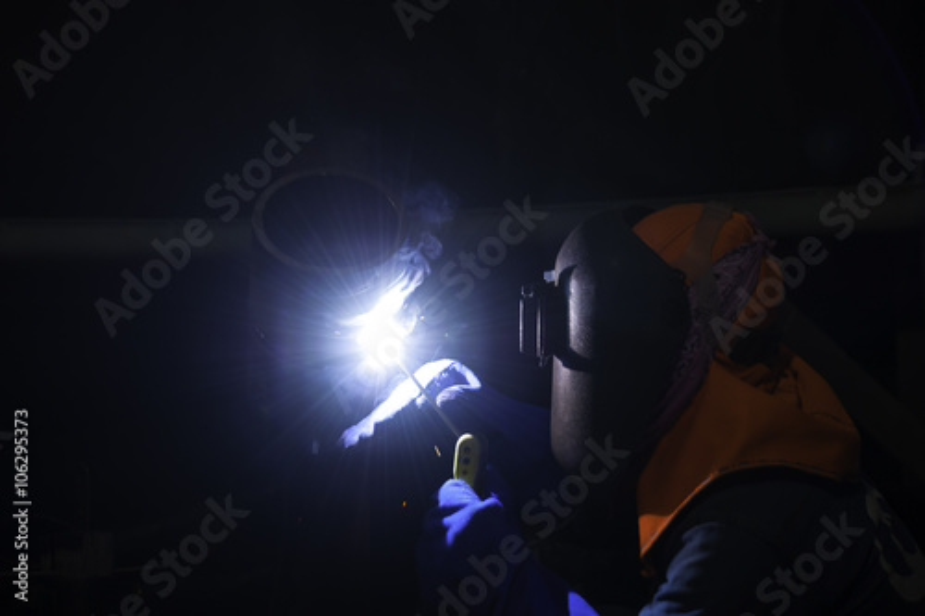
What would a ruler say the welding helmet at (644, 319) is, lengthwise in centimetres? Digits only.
34
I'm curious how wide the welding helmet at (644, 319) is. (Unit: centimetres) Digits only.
22
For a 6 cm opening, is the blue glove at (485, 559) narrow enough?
No
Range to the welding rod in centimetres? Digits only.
98
